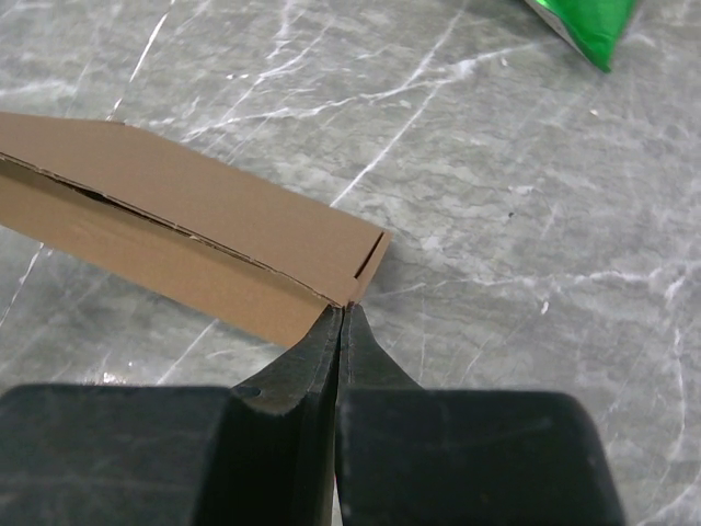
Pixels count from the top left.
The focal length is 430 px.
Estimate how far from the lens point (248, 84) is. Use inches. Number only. 12.6
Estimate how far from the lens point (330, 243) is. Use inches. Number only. 8.4
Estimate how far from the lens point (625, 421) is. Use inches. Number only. 10.9
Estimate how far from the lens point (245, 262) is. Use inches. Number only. 6.5
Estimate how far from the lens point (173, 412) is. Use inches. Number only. 1.3
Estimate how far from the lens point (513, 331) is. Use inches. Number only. 11.3
